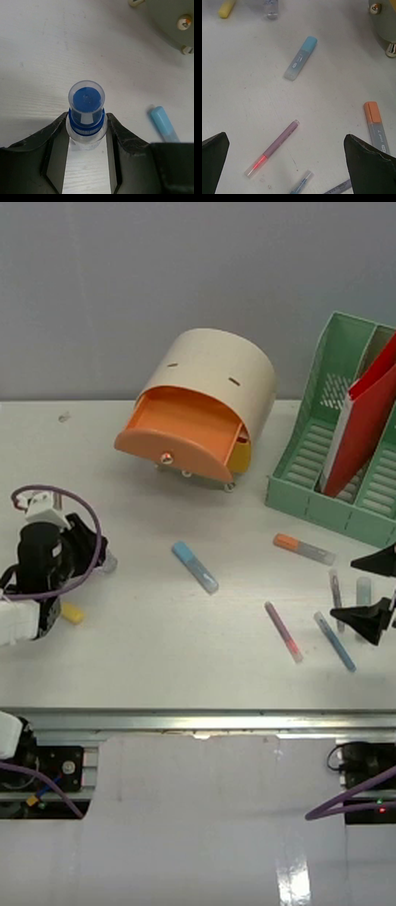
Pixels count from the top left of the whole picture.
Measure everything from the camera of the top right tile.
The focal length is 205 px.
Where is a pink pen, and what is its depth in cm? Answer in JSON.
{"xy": [273, 146], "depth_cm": 32.4}
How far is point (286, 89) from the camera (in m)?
0.388
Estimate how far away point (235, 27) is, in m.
0.476
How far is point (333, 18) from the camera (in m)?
0.498
